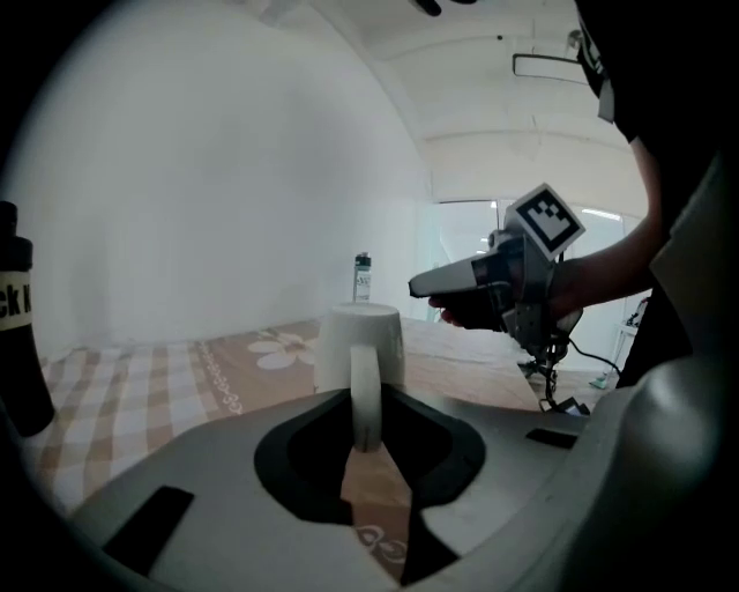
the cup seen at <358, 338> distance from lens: 0.11 meters
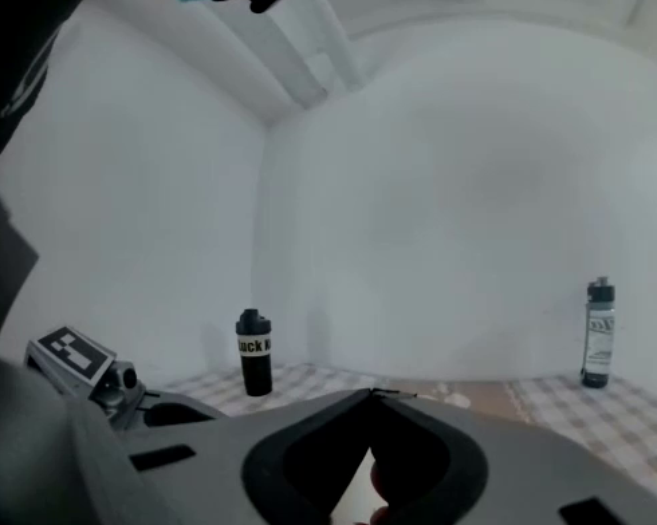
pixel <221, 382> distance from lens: 0.52 meters
